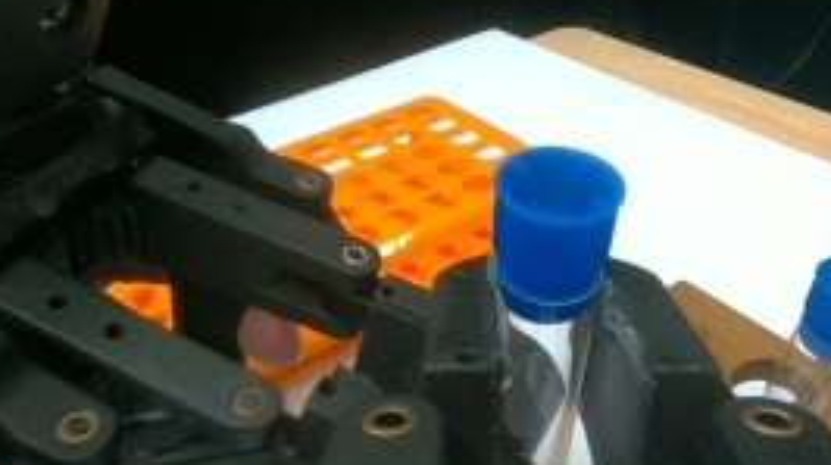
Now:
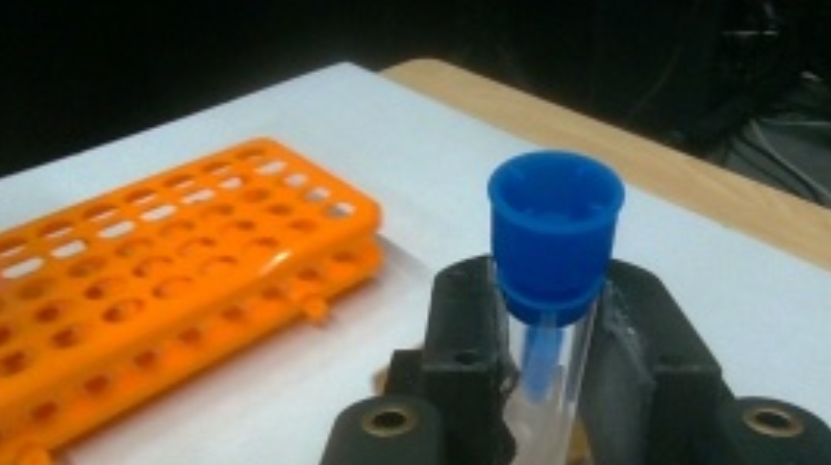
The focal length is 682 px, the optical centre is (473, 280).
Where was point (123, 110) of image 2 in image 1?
[262, 81]
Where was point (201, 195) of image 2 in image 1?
[375, 150]
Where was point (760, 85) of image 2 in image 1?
out of view
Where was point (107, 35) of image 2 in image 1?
[252, 8]
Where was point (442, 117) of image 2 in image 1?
[599, 83]
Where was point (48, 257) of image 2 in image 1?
hidden
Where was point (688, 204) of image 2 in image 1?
out of view
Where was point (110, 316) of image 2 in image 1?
hidden
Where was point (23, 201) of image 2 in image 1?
hidden
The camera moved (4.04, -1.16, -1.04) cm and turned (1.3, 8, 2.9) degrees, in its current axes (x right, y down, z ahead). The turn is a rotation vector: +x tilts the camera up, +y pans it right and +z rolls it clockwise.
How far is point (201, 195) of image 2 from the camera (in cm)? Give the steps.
In image 1: (375, 150)
Lens distortion: small
With the camera's turn undone = (375, 150) rotated by (-1.3, -8, -2.9) degrees = (269, 170)
Parallax in x = 269 − 201 = 68 px
Pixels from centre = 269 − 473 = -204 px
Depth = (focal length × move right − pixels from centre × move ahead) ÷ parallax = (682 × 4.04 − (-204) × (-1.04)) ÷ 68 = (2755.28 − 212.16) ÷ 68 = 2543.12 ÷ 68 = 37.4 cm
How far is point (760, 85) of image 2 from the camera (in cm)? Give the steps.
In image 1: out of view, so can't triangulate
Estimated depth ≈ 187.1 cm
